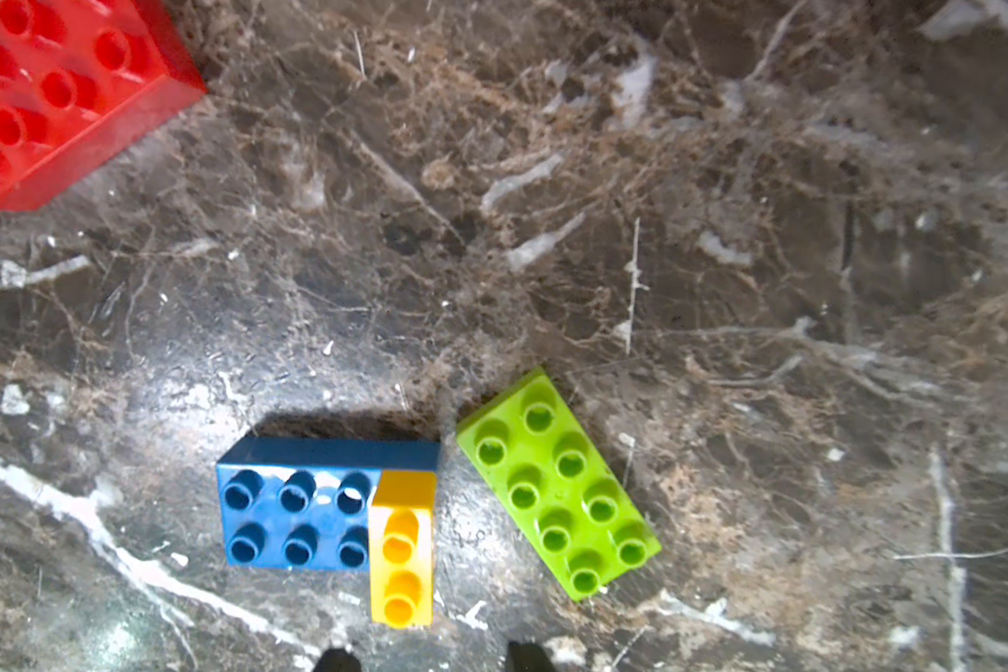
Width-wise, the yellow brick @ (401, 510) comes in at 1.5 cm.
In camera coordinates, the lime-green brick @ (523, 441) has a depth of 15.0 cm.
